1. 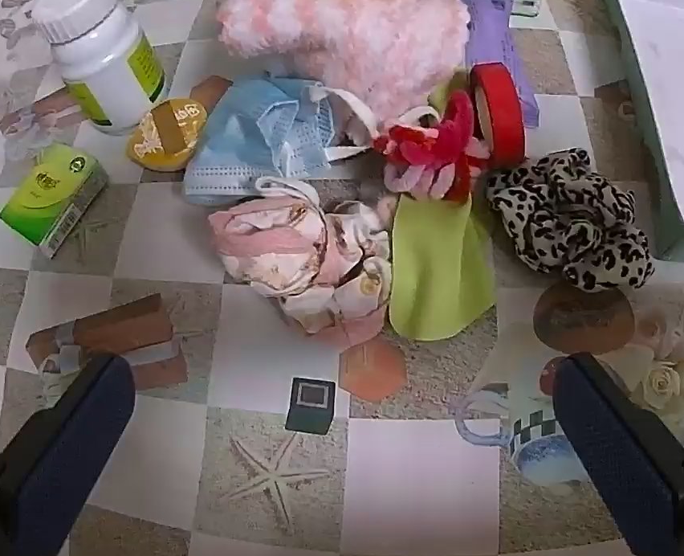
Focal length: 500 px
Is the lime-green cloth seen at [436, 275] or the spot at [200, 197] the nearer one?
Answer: The lime-green cloth seen at [436, 275].
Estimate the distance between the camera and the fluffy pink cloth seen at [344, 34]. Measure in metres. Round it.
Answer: Around 0.17 m.
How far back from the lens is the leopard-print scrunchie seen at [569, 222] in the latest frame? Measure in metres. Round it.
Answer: Around 0.21 m.
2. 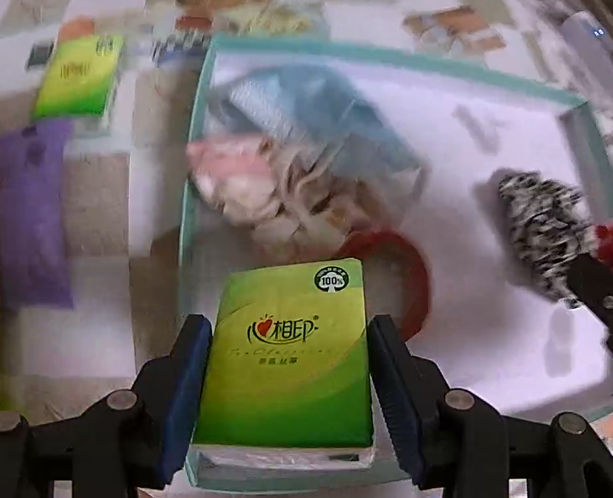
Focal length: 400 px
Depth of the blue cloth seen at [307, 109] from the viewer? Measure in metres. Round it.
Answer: Around 0.19 m.
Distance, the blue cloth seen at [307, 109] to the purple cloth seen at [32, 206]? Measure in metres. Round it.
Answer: Around 0.15 m.
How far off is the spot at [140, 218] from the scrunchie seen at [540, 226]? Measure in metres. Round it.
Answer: Around 0.23 m.
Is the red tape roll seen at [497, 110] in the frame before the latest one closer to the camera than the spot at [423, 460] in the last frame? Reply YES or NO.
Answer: NO.
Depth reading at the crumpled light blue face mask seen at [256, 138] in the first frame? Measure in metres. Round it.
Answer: Around 0.22 m.
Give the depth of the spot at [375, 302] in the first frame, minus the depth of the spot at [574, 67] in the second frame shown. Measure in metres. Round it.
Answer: -0.10 m.
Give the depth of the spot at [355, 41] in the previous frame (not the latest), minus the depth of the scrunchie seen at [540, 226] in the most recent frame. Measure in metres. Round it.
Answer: -0.03 m.
